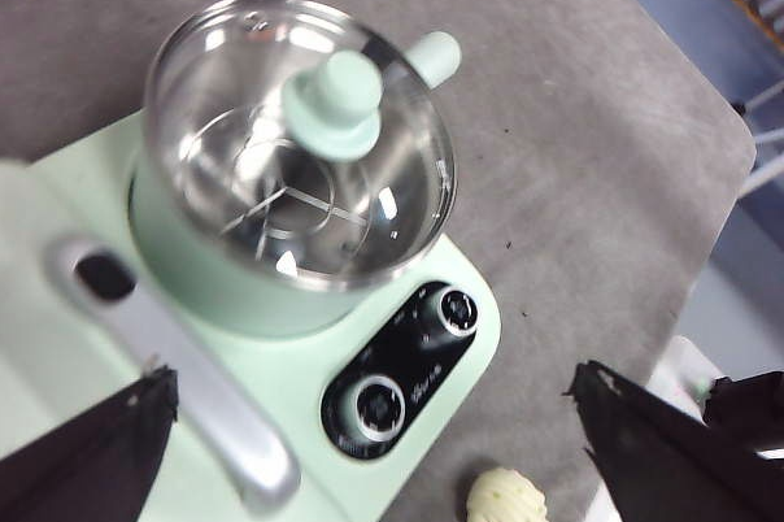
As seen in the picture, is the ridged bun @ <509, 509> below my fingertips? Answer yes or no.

yes

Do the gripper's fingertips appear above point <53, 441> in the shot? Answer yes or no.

yes

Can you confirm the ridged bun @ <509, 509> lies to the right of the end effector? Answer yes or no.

yes

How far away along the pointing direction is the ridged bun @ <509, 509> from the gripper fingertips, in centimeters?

19 cm

